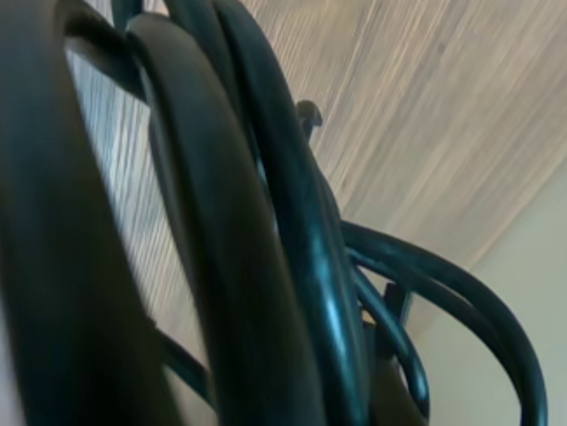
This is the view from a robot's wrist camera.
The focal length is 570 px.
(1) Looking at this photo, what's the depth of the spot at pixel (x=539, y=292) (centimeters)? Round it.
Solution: 52 centimeters
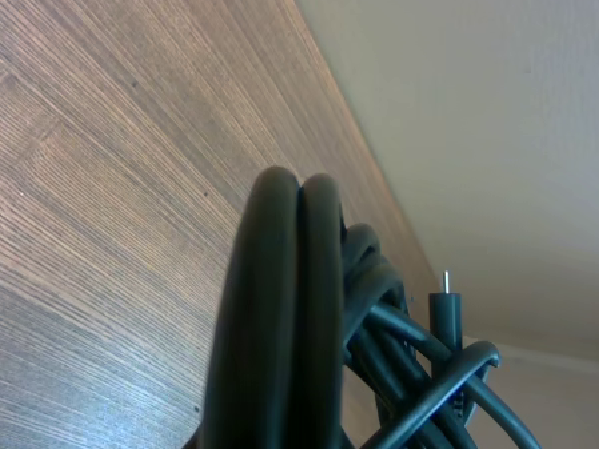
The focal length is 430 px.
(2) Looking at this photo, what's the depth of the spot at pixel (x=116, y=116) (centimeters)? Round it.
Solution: 30 centimeters
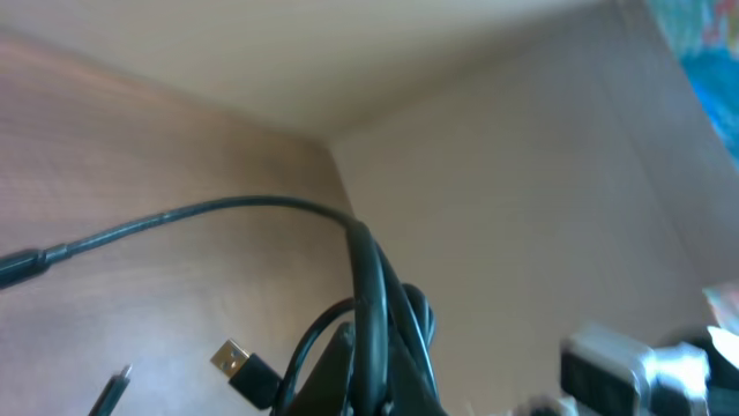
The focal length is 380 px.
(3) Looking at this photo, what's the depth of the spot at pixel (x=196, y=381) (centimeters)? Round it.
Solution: 39 centimeters
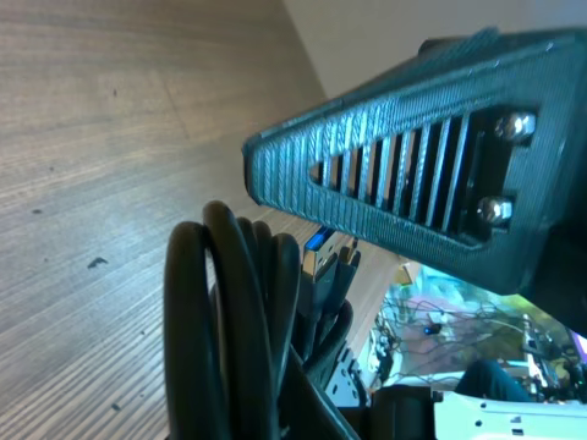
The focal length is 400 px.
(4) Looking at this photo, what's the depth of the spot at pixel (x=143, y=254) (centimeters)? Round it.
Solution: 37 centimeters
